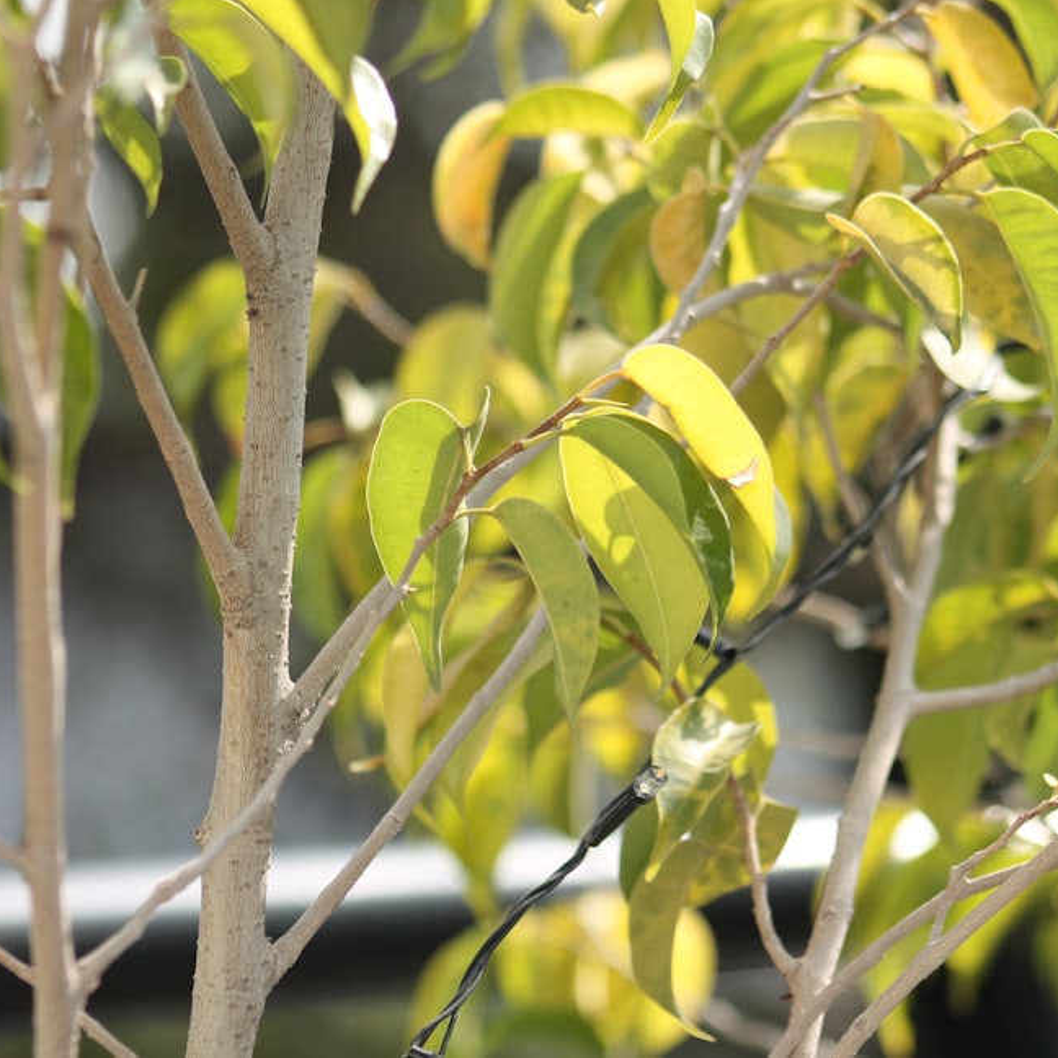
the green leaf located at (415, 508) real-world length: 7.4cm
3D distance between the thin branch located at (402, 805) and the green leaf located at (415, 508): 7.6cm
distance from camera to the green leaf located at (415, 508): 58.2cm
